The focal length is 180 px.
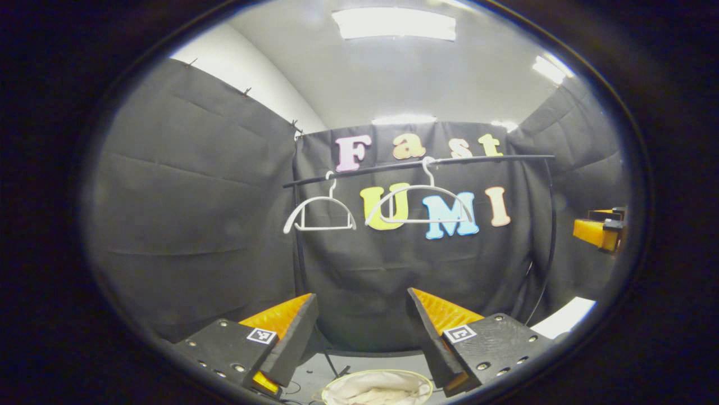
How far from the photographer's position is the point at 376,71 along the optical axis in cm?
185.6

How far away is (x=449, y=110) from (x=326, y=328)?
3652 mm

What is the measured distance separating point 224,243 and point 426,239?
3.629ft

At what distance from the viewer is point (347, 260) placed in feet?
3.50

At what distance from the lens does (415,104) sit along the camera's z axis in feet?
8.07

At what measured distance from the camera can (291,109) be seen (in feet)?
6.61

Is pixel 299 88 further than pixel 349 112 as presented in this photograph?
No

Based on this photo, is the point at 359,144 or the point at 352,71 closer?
the point at 359,144

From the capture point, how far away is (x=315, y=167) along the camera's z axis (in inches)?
51.46

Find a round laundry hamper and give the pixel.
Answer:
[427, 385]

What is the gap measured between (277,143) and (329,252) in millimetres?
970

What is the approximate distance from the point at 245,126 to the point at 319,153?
62.6 centimetres

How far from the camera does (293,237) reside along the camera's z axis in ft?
3.95

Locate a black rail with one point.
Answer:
(427,163)

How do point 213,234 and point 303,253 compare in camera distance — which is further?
point 303,253

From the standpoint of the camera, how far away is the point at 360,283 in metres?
1.02

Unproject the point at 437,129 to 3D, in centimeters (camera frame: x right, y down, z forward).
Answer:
(56.2, -61.6, 109.4)

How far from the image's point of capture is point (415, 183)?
1.09 m

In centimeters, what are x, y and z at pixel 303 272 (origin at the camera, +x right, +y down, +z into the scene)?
(-37.8, 52.1, 111.2)
